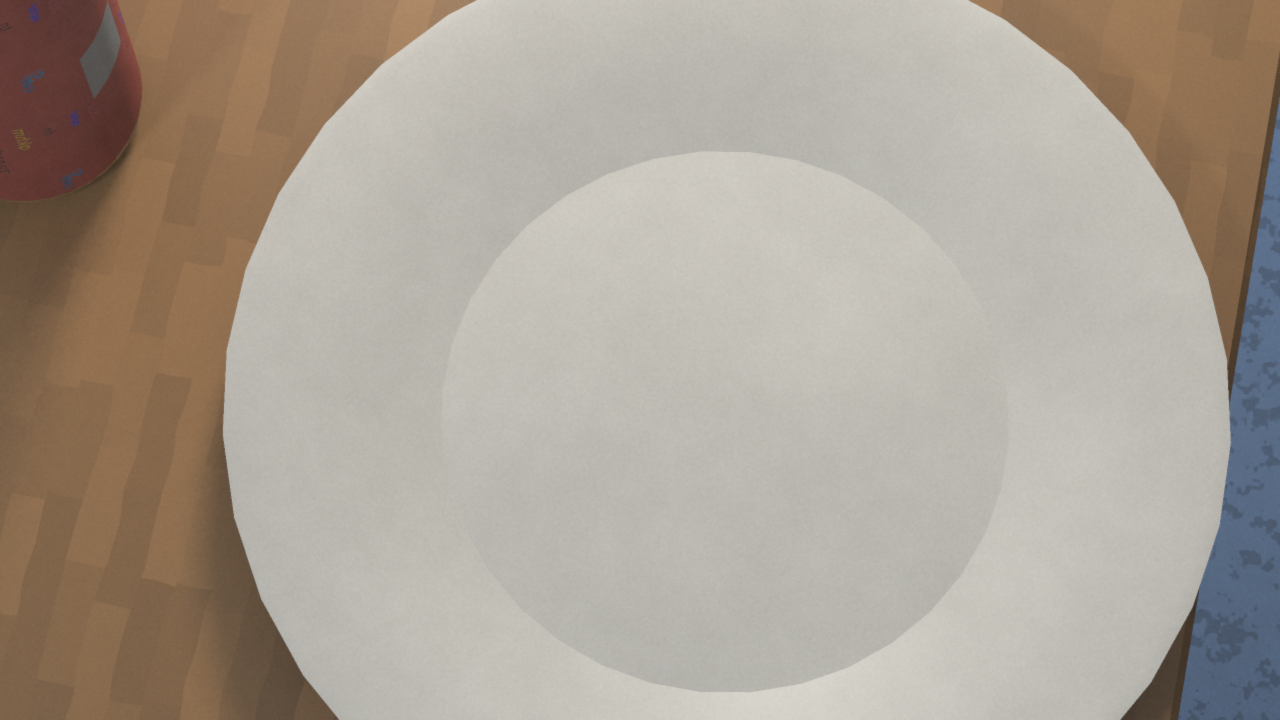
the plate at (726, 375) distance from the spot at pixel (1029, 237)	0.077 m
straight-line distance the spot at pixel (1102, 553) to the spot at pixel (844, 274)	0.089 m
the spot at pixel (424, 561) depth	0.780 m
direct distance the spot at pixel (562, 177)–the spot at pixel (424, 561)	0.098 m
